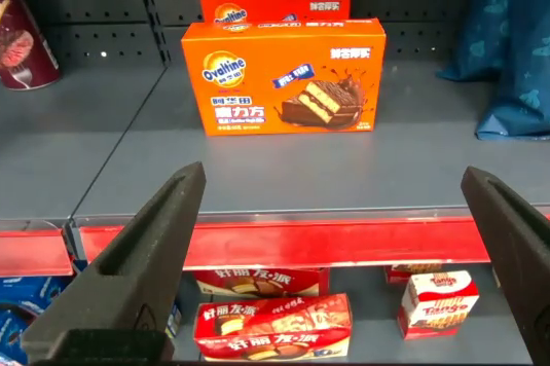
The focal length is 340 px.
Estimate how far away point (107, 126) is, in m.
0.36
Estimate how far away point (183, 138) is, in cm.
34.2
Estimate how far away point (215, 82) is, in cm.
30.6
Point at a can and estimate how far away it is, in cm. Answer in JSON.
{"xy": [20, 58], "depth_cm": 40.6}
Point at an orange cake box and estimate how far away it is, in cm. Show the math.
Position in the image: (285, 75)
Opposite edges: (191, 80), (380, 75)
Apparent size = √((380 − 191)² + (80 − 75)²) = 189 px
Physical size ≈ 17.0 cm
Distance from the camera = focal length × physical size / apparent size = 340 × 17.0 / 189 = 30.6 cm
